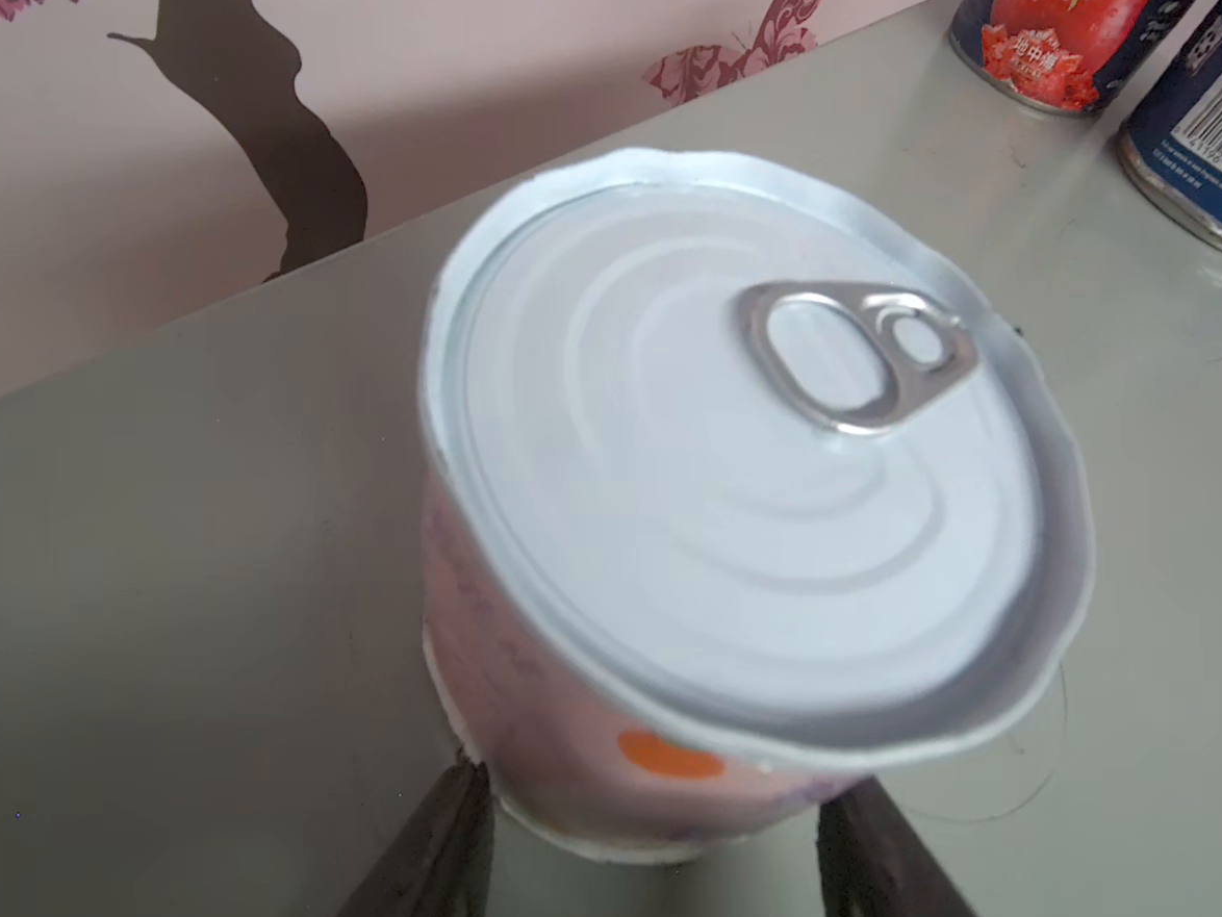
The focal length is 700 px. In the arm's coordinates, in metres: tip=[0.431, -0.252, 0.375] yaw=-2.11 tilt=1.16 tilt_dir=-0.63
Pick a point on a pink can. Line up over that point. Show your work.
Pink can: pixel (752, 507)
Where the gripper would land: (627, 830)
Error right in the picture ≈ 0.004 m
Error up in the picture ≈ 0.021 m
Picture right, in the arm's axes = (cos(yaw), sin(yaw)) = (cos(-2.11), sin(-2.11)) = (-0.513, -0.858)
Picture up, in the arm's axes = (-sin(yaw), cos(yaw)) = (0.858, -0.513)
Move = error right × picture right + error up × picture up = 0.004 × (-0.513, -0.858) + 0.021 × (0.858, -0.513) = (0.016, -0.014) m
Goal = tip + move = (0.431, -0.252) + (0.016, -0.014) = (0.447, -0.266) m
Distance to move = √(0.016² + (-0.014)²) = 0.021 m
Lined up already (within 0.02 m)? 0.021 ≥ 0.02, so no
